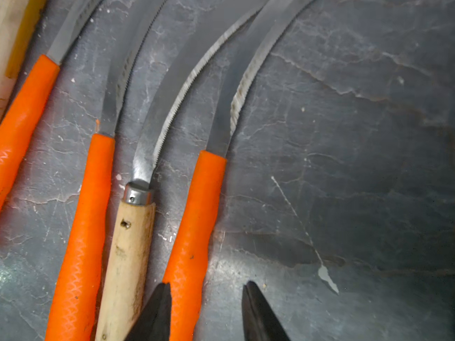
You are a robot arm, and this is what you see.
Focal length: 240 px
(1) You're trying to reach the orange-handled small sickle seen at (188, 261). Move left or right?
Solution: left
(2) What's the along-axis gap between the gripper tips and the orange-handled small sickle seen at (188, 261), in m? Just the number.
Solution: 0.030
